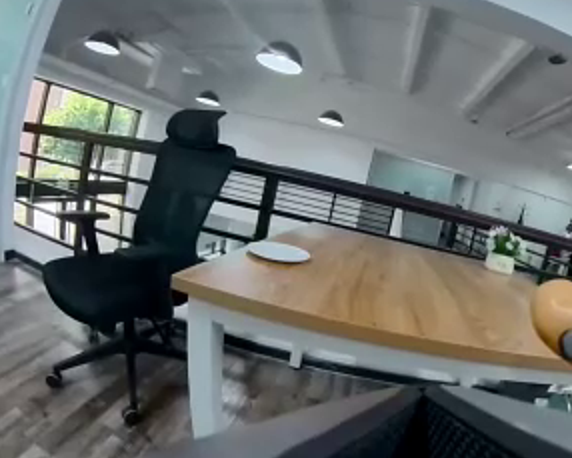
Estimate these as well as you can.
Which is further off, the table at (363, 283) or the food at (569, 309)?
The table

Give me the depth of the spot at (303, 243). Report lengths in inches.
37.3in

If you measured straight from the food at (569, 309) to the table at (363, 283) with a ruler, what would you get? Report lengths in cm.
50.3cm

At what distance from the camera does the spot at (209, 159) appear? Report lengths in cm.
130.3cm

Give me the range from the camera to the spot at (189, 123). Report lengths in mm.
1357mm

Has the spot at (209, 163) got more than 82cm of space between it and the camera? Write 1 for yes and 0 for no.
1

